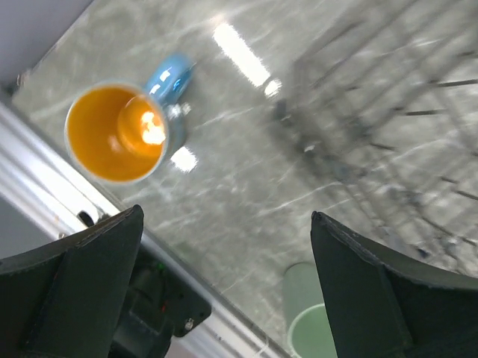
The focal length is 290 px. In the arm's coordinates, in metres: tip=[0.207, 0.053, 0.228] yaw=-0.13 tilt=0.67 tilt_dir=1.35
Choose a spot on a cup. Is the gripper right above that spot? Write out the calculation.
Cup: pixel (125, 127)
Where the gripper would land: (222, 158)
Gap right in the picture: about -0.114 m
Gap up in the picture: about 0.038 m
Picture right, in the arm's axes = (cos(yaw), sin(yaw)) = (cos(-0.13), sin(-0.13)) = (0.992, -0.130)
Picture up, in the arm's axes = (-sin(yaw), cos(yaw)) = (0.130, 0.992)
Move = gap right * picture right + gap up * picture up = -0.114 * (0.992, -0.130) + 0.038 * (0.130, 0.992) = (-0.108, 0.053) m
Goal = tip + move = (0.207, 0.053) + (-0.108, 0.053) = (0.099, 0.106) m
Distance to move = sqrt((-0.108)^2 + 0.053^2) = 0.120 m
Lined up (within 0.02 m)? 0.120 >= 0.02, so no
